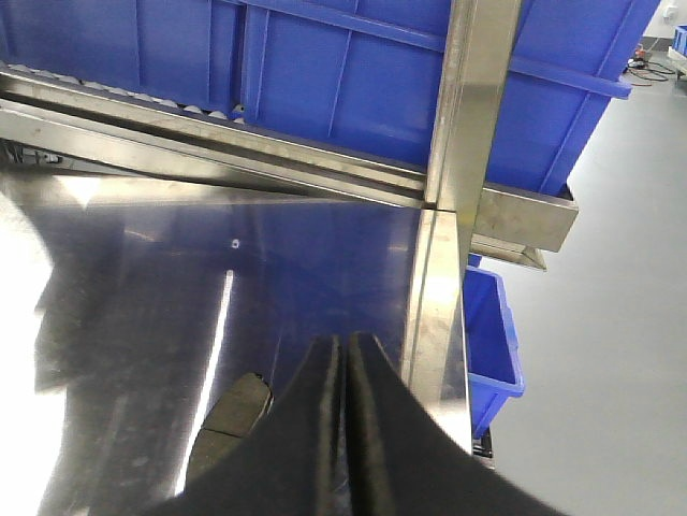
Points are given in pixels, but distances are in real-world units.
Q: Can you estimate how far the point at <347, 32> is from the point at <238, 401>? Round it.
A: It's about 44 cm.
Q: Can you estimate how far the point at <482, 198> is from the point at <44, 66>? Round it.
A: It's about 64 cm.
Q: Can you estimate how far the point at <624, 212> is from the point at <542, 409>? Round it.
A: It's about 124 cm.
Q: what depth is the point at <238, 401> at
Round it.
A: Close to 35 cm.
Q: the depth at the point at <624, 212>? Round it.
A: 229 cm or so.
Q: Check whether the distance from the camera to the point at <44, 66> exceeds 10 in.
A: Yes.
